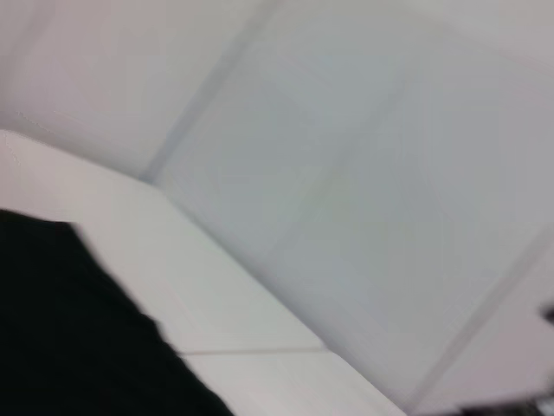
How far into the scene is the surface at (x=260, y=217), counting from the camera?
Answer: 103.1 centimetres.
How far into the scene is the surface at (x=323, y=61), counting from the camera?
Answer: 101.8 centimetres.
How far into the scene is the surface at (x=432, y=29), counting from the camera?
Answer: 93.6 centimetres.
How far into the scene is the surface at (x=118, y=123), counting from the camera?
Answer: 109.8 centimetres.
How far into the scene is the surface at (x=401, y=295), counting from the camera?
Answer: 90.2 centimetres.
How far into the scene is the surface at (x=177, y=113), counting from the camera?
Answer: 117.3 centimetres.
